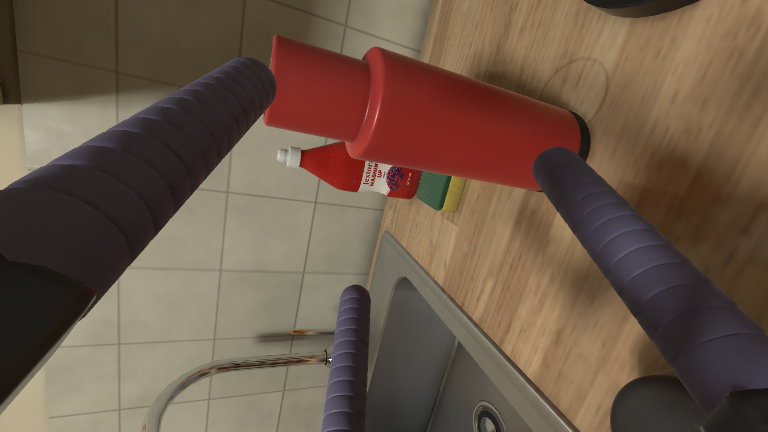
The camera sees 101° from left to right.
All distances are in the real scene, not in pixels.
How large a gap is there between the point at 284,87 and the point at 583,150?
0.236 metres

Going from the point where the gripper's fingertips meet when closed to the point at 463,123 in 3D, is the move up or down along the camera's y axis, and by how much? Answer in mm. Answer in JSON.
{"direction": "up", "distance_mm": 52}

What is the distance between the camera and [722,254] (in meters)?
0.188

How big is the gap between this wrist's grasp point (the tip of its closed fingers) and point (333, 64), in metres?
0.100

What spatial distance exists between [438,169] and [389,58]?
3.36 inches

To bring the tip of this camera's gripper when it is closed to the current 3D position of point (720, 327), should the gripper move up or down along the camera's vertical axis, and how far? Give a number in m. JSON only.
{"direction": "down", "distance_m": 0.031}

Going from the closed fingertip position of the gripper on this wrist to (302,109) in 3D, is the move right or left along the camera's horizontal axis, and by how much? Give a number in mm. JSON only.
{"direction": "left", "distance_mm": 51}

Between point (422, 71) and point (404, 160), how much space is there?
59 mm

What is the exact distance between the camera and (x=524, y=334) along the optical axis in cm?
31.0

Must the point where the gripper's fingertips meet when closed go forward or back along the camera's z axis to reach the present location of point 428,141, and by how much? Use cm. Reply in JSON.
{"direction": "forward", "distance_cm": 7.3}

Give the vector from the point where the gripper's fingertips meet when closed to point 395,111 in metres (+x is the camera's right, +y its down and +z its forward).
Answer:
(0.005, -0.054, 0.055)

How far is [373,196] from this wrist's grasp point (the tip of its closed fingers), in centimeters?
49.7

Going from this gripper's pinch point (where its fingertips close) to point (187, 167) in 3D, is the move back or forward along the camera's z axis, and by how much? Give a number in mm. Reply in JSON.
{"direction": "back", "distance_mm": 82}

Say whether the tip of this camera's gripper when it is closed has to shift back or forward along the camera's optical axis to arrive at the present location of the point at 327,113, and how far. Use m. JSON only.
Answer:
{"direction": "forward", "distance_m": 0.054}

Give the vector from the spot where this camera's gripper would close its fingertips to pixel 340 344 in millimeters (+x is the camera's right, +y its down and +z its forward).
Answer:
(-22, 69, 3)

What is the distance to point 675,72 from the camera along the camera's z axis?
0.716 ft

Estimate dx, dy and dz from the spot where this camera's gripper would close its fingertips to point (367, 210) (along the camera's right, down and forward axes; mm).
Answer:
(-36, -1, 501)

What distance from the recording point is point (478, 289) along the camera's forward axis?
375mm

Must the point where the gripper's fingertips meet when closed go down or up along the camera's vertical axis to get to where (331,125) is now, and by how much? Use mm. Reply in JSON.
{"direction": "up", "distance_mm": 47}

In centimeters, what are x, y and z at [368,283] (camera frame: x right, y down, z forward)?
(-3.4, 14.7, 69.4)
